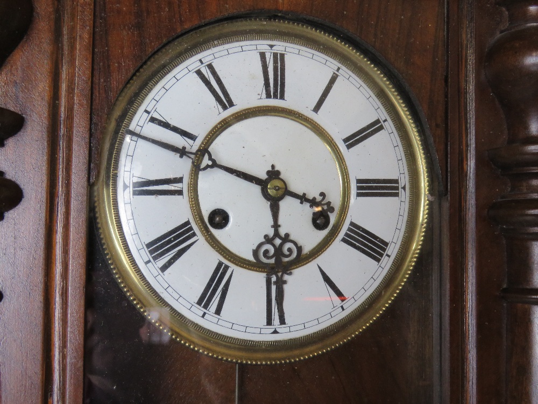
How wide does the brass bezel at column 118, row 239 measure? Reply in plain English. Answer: I'd say 0.180 m.
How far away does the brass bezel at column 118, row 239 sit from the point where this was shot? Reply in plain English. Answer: Close to 0.419 m.
